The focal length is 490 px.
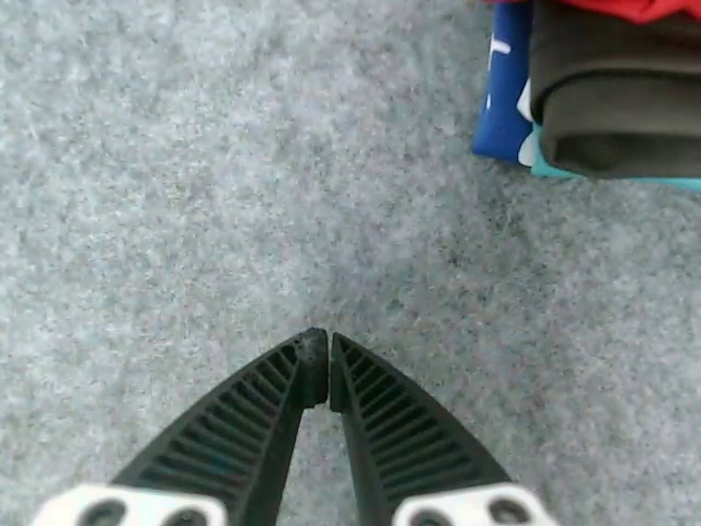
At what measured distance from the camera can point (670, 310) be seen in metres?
0.136

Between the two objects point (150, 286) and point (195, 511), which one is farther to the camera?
point (150, 286)

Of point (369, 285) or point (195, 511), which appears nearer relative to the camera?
point (195, 511)

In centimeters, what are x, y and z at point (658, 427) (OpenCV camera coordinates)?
(8.0, 4.4, 13.3)

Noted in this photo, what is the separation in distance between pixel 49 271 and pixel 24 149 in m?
0.037

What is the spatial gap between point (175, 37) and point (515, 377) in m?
0.138

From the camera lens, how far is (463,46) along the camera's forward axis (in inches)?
5.66

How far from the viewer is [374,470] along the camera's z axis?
0.275 ft

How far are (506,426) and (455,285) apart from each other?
40 millimetres

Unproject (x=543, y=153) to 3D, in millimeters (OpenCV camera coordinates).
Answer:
(41, -24, 110)

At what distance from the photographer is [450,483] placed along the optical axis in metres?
0.081

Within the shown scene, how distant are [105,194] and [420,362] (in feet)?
0.333

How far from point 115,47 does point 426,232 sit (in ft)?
0.351

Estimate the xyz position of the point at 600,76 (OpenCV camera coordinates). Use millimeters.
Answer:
(47, -37, 97)

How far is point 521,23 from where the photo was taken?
127mm

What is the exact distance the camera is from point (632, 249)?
0.137 meters

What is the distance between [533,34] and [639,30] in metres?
0.022

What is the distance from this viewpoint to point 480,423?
13.4 centimetres

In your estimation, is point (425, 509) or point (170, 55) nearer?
point (425, 509)

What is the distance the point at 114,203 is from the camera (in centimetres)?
14.3

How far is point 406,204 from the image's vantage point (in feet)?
0.460
